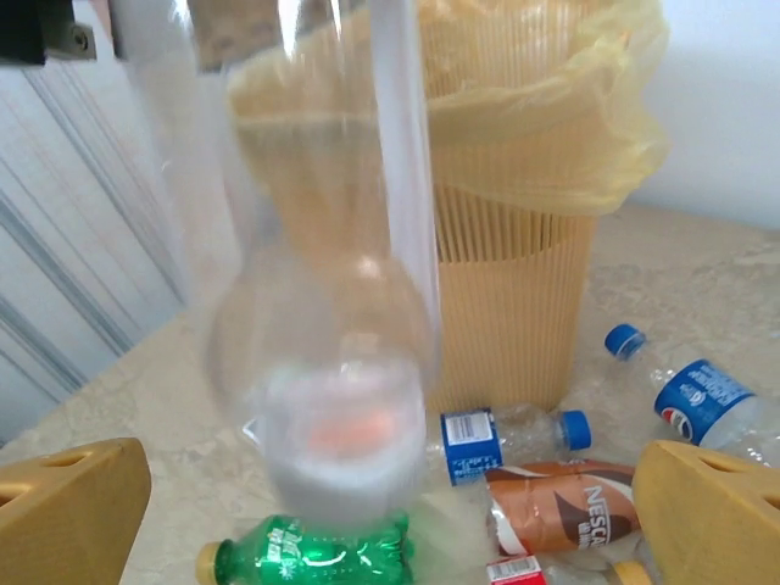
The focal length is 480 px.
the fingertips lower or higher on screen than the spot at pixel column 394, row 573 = higher
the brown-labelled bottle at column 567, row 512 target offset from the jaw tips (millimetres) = right: 115; down: 198; forward: 146
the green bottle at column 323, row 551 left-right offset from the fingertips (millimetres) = left: 46
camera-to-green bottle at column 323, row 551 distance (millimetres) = 326
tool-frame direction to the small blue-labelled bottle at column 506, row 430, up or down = down
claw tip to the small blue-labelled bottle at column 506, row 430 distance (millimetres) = 298
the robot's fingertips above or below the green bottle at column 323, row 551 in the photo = above
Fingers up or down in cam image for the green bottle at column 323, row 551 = down
